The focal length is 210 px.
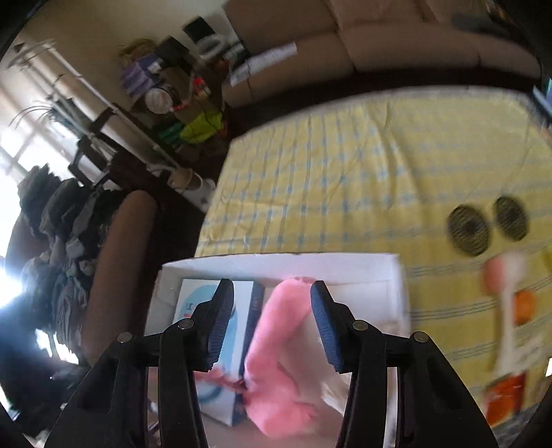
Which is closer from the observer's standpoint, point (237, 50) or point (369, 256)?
point (369, 256)

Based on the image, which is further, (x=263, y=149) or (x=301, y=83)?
(x=301, y=83)

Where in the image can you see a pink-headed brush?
[505,293]

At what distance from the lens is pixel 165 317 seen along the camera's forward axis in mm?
269

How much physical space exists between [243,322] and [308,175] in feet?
0.769

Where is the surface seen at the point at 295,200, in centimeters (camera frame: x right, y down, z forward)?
(3.7, -4.2, 31.5)

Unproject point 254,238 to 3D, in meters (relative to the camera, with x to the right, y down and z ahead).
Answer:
(-0.024, 0.015, 0.317)

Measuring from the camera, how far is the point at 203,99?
973mm

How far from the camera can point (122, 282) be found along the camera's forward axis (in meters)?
0.569

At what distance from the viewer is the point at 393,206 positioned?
0.763ft

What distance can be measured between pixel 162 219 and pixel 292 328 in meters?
0.732

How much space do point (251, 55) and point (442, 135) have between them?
1.346m

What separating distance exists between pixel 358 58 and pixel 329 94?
217 mm

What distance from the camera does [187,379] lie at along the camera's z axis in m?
0.048

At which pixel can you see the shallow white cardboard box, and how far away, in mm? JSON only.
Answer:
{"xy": [289, 263], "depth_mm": 204}

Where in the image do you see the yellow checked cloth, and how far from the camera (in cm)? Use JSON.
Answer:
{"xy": [362, 179], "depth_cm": 27.3}

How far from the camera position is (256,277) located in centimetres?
24.9

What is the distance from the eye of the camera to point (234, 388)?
0.611 feet

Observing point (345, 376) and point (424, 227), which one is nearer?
point (345, 376)

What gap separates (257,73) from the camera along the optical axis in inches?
29.76
